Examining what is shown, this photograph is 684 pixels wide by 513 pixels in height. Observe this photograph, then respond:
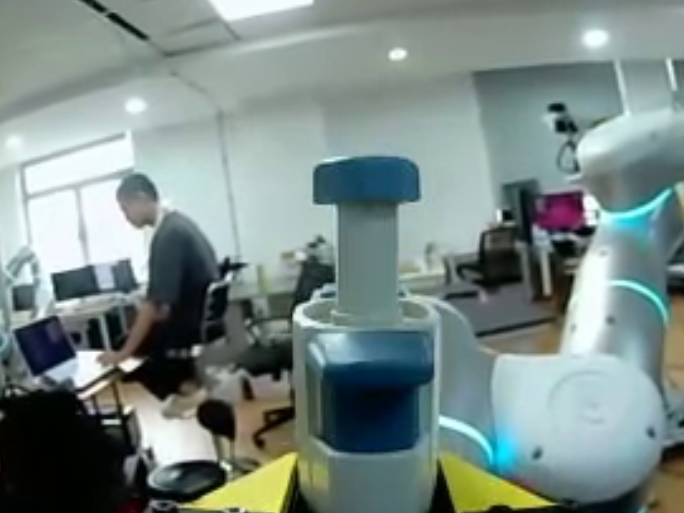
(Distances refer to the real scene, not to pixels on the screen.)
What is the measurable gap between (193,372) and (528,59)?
14.340 ft

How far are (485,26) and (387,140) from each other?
5.569 feet

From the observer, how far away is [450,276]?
12.150 ft

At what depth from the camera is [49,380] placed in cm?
182.5

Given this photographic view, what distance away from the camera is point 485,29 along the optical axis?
388.6cm

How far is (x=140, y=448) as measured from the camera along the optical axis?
269.5 cm

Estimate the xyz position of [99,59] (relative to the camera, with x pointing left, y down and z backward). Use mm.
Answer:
(1775, -1430, -3440)

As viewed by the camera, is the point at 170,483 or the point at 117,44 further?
the point at 117,44

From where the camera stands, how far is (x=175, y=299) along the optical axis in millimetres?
2299

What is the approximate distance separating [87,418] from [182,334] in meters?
1.23

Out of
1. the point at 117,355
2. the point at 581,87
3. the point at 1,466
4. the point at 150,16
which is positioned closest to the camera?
the point at 1,466

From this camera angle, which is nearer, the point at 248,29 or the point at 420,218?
the point at 248,29

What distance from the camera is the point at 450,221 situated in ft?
17.37

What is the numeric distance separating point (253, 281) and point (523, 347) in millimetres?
3025

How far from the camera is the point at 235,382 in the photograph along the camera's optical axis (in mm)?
3730

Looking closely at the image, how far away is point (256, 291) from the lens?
4280 mm

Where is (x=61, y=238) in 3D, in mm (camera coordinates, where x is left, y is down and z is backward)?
(3192, -201, -5519)

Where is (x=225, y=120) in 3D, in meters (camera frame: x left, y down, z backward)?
(1.194, -1.393, -5.287)

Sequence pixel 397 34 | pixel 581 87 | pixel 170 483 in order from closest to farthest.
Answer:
pixel 170 483 < pixel 397 34 < pixel 581 87

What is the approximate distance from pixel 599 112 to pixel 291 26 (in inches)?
140.40

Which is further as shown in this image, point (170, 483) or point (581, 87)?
point (581, 87)

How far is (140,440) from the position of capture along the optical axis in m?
2.76

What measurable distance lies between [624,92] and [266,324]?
4598mm
